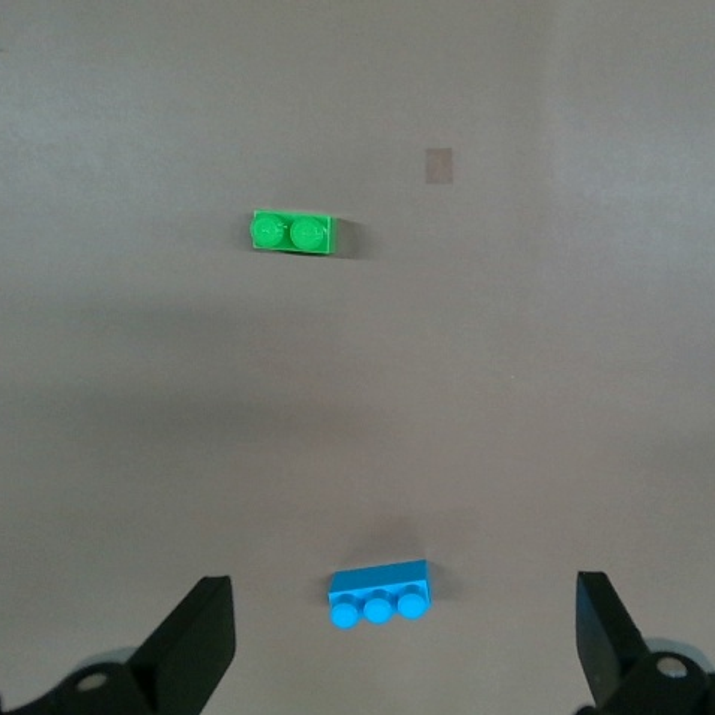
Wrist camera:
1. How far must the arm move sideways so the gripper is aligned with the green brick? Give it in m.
0.123 m left.
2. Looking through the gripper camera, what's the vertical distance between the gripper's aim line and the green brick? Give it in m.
0.143 m up.
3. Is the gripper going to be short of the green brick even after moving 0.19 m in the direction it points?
Yes.
